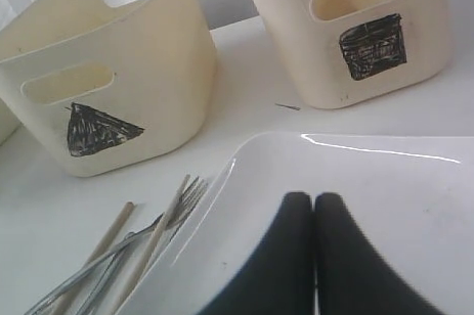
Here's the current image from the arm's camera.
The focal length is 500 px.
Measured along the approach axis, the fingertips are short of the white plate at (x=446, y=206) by 0.154 m.
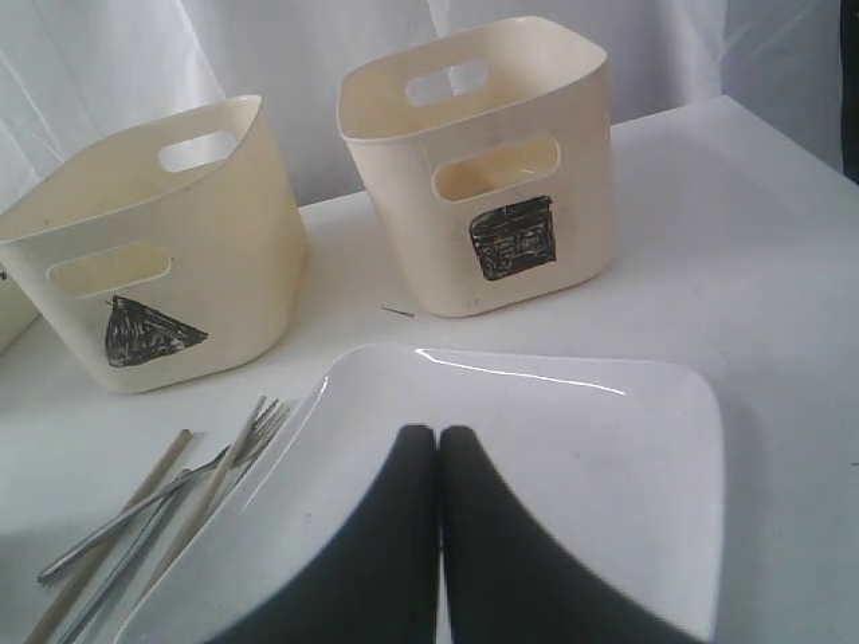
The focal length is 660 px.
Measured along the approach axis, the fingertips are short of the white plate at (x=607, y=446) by 0.155 m.
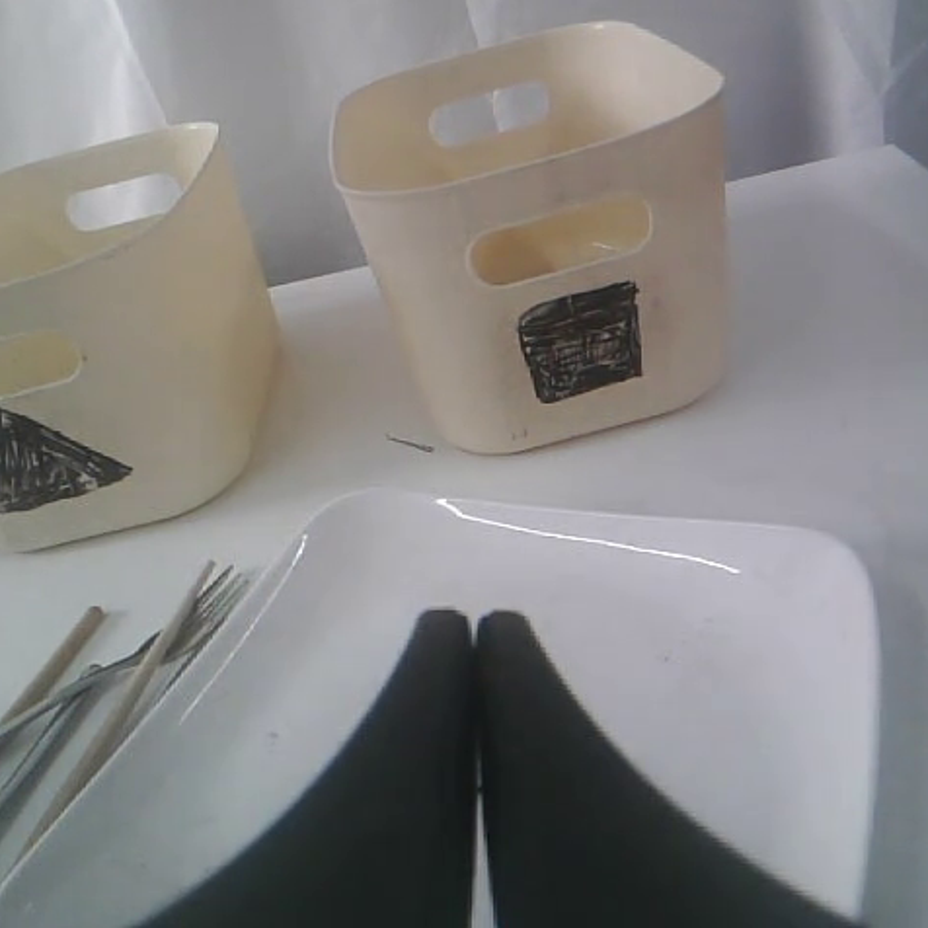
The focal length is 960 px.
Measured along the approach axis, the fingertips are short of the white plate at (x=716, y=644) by 0.155 m.
